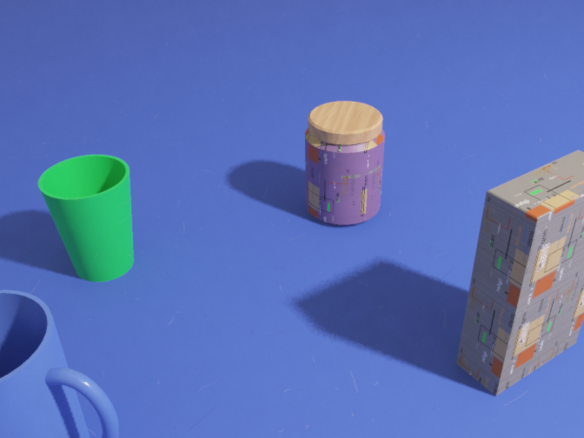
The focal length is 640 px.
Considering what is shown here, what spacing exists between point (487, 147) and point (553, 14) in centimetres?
59.2

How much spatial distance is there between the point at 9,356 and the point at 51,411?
76 mm

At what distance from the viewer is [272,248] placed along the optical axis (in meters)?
0.63

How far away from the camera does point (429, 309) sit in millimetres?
555

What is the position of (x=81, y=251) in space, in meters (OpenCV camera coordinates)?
(-0.188, 0.029, 0.570)

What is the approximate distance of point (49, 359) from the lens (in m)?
0.38

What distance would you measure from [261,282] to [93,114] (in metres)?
0.45

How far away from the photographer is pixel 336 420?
1.513 feet

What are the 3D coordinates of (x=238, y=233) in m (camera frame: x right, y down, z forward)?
(-0.055, 0.015, 0.656)

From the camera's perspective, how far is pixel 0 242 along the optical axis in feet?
2.13

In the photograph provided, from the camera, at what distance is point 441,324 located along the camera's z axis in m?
0.54

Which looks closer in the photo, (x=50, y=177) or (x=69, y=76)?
(x=50, y=177)

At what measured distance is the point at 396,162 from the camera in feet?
2.53

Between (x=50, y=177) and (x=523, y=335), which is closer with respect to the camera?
(x=523, y=335)

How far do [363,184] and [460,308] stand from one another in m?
0.15

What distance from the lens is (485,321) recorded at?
1.500 ft

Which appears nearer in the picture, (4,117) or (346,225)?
(346,225)
